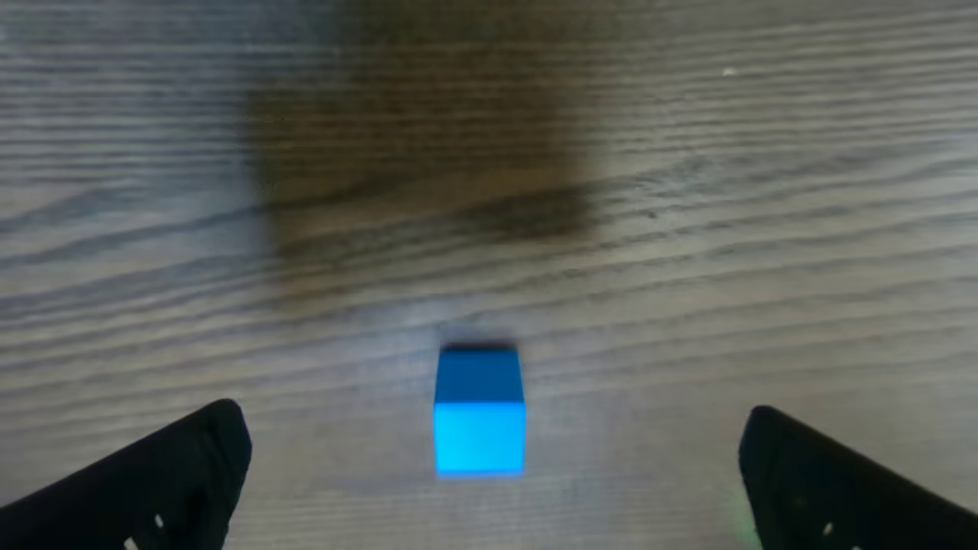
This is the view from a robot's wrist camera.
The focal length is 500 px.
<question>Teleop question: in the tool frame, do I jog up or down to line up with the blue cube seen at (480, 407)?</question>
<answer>Down</answer>
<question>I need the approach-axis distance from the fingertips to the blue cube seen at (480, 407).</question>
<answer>Around 3.3 cm</answer>
